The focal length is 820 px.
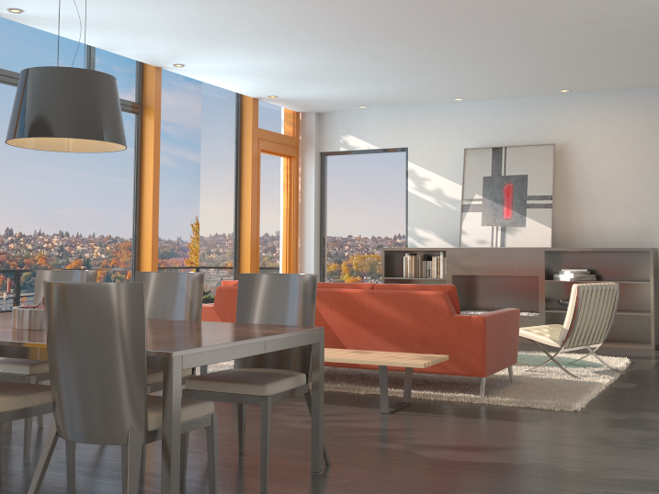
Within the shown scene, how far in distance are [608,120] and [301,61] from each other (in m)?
4.06

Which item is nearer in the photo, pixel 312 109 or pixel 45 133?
pixel 45 133

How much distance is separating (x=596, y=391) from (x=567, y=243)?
429 cm

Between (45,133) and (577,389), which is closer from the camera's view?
(45,133)

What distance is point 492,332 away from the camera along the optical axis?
236 inches

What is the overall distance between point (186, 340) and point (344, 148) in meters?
8.56

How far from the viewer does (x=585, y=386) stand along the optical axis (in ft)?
21.0

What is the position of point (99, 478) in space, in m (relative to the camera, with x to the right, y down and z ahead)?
(-1.09, 1.10, 3.98)

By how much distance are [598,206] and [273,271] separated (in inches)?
176

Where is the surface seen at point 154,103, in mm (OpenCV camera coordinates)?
(-1930, -1594, 9051)

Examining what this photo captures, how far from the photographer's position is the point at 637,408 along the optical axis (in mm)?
5694

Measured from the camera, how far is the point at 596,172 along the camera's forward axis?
10091 millimetres

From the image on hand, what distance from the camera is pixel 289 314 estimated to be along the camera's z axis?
4325 millimetres

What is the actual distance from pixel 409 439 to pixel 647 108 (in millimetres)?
6732

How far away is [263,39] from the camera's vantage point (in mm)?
7815

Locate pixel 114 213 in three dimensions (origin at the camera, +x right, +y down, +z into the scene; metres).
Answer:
(-2.29, -0.36, 8.79)

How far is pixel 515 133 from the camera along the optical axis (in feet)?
34.7

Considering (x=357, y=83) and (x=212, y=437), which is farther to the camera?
(x=357, y=83)

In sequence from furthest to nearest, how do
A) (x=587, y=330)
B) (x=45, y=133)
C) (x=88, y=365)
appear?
(x=587, y=330) → (x=45, y=133) → (x=88, y=365)

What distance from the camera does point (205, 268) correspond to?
1023 centimetres

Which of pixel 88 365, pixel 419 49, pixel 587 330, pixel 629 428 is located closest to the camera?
pixel 88 365

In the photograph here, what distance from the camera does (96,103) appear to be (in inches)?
154

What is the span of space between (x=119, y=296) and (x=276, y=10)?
14.9 ft
